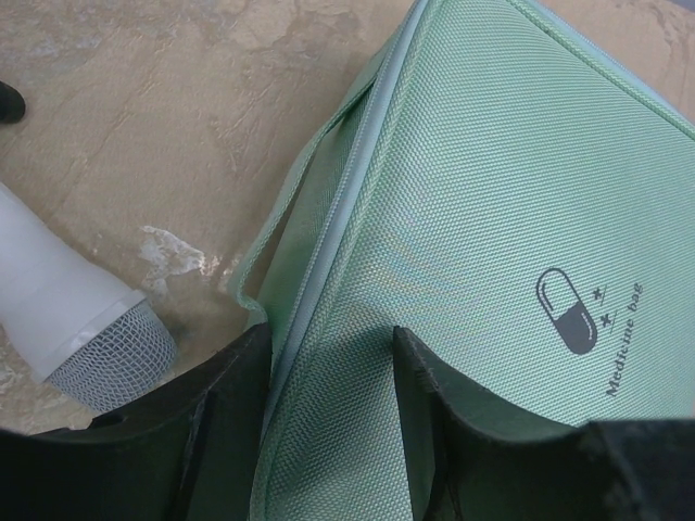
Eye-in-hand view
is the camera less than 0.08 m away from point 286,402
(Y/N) N
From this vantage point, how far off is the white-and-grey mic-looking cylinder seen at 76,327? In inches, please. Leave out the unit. 5.9
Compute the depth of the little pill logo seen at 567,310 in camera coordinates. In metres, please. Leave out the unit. 0.172
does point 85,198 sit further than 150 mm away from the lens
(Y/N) Y
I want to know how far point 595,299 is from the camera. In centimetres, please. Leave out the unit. 17.8
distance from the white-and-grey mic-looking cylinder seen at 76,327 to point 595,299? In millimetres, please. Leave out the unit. 205
